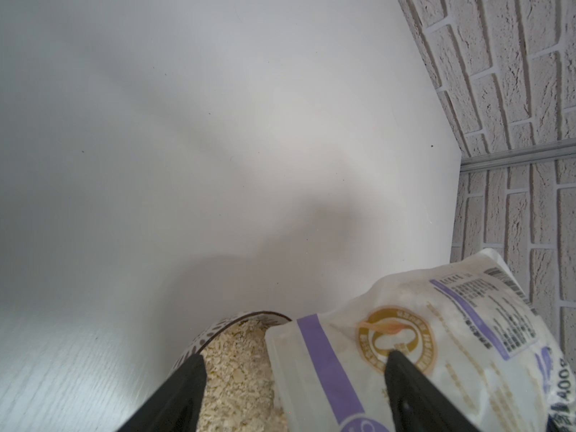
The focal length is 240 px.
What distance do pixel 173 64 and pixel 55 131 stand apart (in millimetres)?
86

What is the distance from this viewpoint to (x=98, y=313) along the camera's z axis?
0.151m

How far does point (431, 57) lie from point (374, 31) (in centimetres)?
21.2

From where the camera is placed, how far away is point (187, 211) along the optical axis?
186 mm

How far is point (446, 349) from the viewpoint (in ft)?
0.419

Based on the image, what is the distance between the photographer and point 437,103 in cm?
56.3

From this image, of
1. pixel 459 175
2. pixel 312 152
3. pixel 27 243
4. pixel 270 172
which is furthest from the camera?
pixel 459 175

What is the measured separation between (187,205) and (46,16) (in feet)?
0.396

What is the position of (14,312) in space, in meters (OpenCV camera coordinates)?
(-0.141, 0.047, 0.130)

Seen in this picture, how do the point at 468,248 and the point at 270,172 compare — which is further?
the point at 468,248

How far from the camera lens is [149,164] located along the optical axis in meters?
0.171

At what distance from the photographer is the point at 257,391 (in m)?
0.184

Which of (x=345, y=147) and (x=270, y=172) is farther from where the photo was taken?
(x=345, y=147)

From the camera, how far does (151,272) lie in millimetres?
170

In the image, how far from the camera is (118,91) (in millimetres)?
161

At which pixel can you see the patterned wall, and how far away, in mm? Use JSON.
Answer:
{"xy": [534, 72], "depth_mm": 468}

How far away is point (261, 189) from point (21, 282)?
6.32 inches

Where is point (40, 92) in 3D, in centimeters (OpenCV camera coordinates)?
(-13.4, -6.3, 13.9)
